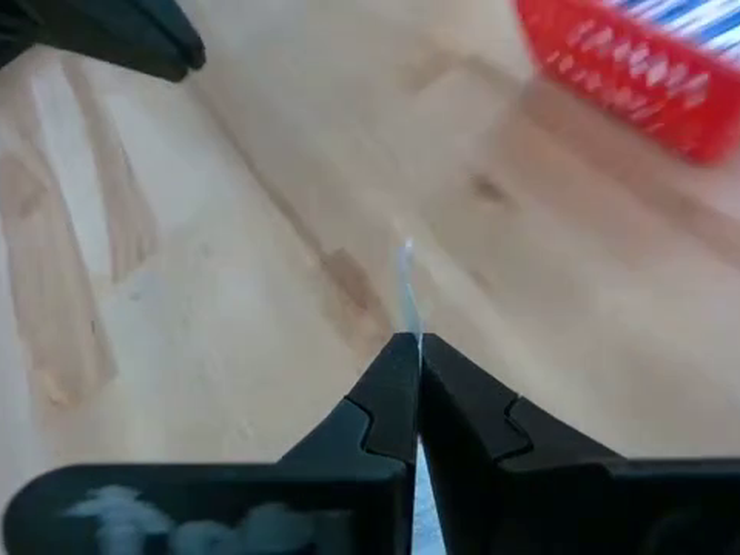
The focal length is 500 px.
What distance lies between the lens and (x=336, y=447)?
61 mm

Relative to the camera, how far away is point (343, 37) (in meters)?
0.281

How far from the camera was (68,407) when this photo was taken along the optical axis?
0.219 meters

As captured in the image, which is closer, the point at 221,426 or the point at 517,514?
the point at 517,514

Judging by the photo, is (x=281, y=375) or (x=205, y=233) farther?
(x=205, y=233)

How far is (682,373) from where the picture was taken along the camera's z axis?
0.150 m

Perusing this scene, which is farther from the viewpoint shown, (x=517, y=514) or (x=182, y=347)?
(x=182, y=347)

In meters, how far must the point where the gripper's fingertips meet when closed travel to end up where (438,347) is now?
0.010

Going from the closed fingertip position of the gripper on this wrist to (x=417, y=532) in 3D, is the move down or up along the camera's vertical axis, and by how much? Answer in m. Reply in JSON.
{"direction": "down", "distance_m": 0.060}

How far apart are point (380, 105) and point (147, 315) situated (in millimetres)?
148

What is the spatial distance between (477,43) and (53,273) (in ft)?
0.810

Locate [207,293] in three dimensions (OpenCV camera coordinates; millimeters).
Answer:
(-72, 7, 225)

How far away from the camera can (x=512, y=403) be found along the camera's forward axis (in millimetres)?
75

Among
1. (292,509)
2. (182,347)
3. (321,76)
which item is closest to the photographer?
(292,509)

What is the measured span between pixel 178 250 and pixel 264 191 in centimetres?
5.0

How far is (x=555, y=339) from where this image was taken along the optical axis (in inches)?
6.57

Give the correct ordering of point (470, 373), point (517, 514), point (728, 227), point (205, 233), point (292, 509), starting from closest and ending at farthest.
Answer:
1. point (292, 509)
2. point (517, 514)
3. point (470, 373)
4. point (728, 227)
5. point (205, 233)

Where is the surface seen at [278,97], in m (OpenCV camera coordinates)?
(-0.050, -0.098, 0.274)

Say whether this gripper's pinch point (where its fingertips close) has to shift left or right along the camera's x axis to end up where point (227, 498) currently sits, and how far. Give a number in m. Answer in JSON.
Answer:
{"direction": "left", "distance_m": 0.022}

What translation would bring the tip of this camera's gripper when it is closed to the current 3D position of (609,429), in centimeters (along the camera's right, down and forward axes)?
(6.0, 2.7, 4.0)

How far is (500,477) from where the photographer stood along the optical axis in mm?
62

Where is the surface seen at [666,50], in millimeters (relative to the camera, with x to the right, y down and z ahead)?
(87, -67, 145)

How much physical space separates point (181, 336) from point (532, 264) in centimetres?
14.8

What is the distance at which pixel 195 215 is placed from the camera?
0.251 meters

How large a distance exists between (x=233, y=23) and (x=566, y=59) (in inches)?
8.84

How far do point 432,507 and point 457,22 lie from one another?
0.228 meters

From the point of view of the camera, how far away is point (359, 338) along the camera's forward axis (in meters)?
0.191
